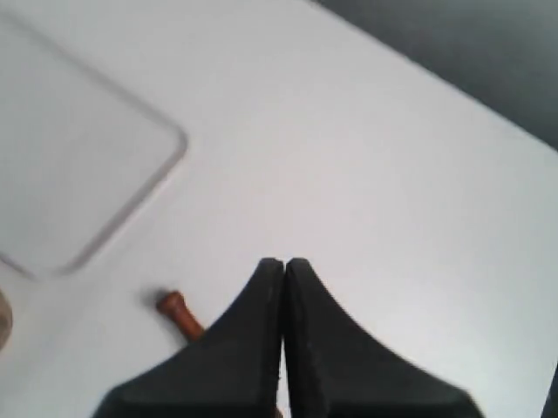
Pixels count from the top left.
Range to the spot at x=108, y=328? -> 37.0 cm
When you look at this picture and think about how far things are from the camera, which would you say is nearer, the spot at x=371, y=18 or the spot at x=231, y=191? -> the spot at x=231, y=191
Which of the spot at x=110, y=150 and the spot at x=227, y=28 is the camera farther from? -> the spot at x=227, y=28
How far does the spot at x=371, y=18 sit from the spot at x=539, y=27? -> 21.5 cm
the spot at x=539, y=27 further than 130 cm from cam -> no
